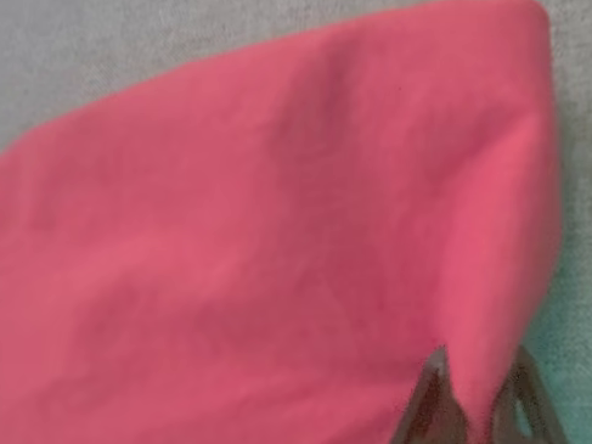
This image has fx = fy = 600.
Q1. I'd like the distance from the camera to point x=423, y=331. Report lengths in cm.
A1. around 9.8 centimetres

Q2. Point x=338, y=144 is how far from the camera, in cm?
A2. around 10.7 centimetres

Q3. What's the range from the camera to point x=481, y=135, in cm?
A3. around 9.7 centimetres

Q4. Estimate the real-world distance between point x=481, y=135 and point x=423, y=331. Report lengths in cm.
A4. around 3.4 centimetres

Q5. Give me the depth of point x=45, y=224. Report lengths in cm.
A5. around 13.2 centimetres

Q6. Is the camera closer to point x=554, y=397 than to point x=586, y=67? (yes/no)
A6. yes

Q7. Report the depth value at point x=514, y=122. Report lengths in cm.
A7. around 9.5 centimetres

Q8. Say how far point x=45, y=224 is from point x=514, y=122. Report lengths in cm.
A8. around 9.1 centimetres

